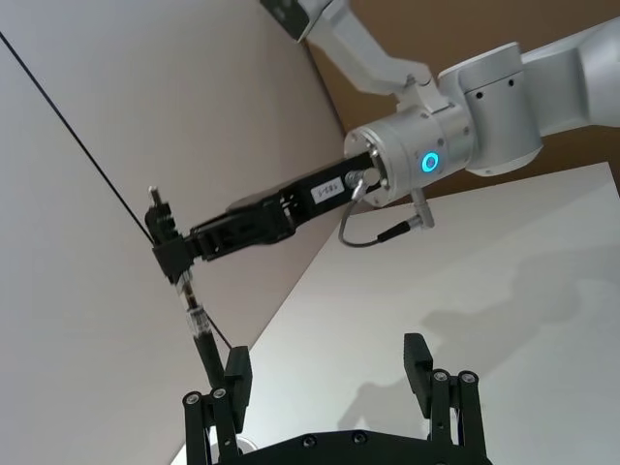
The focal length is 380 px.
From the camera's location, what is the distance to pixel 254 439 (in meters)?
0.450

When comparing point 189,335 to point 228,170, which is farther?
point 228,170

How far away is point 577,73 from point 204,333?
0.313m

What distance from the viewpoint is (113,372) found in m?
0.447

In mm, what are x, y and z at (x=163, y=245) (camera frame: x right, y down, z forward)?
(-85, 11, 220)

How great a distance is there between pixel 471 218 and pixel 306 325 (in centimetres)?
33.1

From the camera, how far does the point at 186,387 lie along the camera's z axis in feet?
1.690

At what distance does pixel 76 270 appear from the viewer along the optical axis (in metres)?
0.432

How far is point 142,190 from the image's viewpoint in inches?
20.09

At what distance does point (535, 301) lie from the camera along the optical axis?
1.438 feet

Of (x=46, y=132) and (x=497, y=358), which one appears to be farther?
(x=46, y=132)

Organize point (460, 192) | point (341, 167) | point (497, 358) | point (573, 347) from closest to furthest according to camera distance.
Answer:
point (341, 167) < point (573, 347) < point (497, 358) < point (460, 192)

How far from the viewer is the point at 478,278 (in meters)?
0.515

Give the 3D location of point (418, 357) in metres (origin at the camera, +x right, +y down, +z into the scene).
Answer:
(0.045, 0.055, 0.160)

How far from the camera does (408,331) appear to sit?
0.490 metres

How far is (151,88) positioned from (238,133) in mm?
162

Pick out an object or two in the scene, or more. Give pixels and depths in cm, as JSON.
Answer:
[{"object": "black pen", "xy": [199, 325], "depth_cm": 24.0}]

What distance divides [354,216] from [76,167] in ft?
1.867
